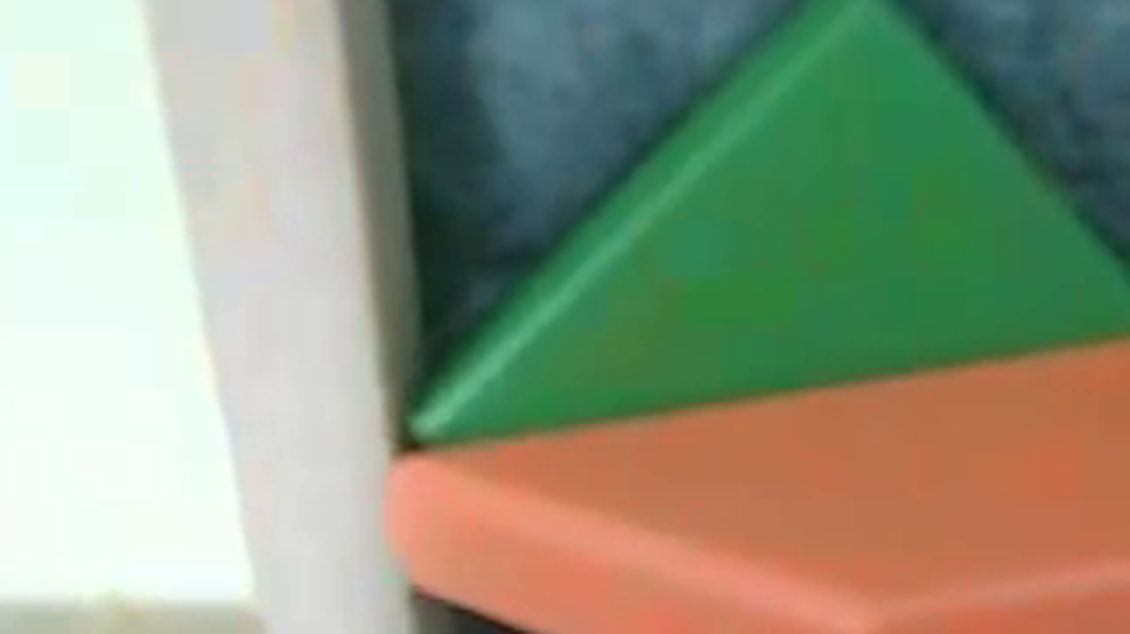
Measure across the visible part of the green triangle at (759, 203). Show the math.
True span ≈ 1.8 cm
Opposite edges: (735, 63), (791, 391)
Span in pixels = √((791 − 735)² + (391 − 63)²) = 333 px
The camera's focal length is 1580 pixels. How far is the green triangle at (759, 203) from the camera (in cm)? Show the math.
Distance = focal length × true span ÷ span in pixels = 1580 × 1.8 ÷ 333 = 8.5 cm
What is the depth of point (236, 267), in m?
0.082
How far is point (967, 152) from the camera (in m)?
0.084
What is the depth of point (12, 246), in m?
0.090
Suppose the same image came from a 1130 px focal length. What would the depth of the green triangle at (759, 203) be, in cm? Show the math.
Distance = focal length × true span ÷ span in pixels = 1130 × 1.8 ÷ 333 = 6.1 cm
